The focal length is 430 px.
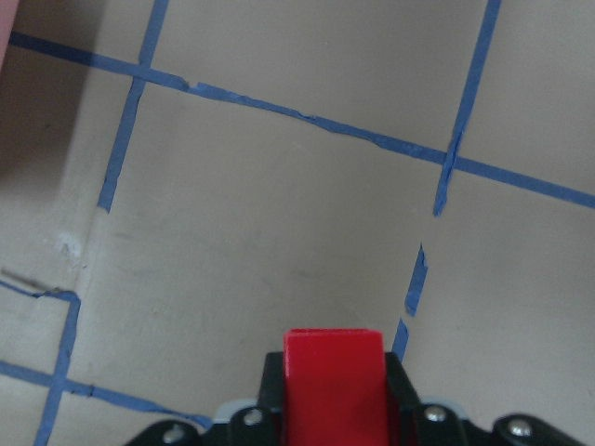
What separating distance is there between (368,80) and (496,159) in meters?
0.111

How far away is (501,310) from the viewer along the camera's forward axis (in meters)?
0.322

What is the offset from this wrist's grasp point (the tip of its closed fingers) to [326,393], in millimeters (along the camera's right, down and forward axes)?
(-3, -5, -26)

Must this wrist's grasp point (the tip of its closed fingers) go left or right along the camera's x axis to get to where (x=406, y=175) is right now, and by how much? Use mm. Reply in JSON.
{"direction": "right", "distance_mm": 68}

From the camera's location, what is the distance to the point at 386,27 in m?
0.314

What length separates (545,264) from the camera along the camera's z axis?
12.65 inches

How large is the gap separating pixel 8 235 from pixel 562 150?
0.414m

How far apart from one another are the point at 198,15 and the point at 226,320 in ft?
0.736

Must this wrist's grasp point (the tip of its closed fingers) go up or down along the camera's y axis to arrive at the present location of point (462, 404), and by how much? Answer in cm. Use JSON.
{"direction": "down", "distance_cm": 7.8}

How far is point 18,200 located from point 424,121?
0.998 feet

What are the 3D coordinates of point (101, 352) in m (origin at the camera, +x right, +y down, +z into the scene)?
(-0.147, 0.096, 0.321)

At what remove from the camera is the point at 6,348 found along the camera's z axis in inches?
12.62

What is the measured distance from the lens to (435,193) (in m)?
0.319

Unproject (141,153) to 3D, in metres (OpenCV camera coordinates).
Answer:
(-0.115, -0.052, 0.316)

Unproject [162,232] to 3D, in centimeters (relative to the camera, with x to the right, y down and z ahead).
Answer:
(-10.0, 0.6, 31.8)

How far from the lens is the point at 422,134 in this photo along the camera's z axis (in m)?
0.317

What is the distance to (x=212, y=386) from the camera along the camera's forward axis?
32.3 cm

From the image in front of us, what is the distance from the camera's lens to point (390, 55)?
315 millimetres

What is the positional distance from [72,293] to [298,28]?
0.256 meters

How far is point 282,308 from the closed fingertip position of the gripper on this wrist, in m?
0.163

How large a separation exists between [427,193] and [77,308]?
0.273 metres

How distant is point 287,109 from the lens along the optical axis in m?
0.315
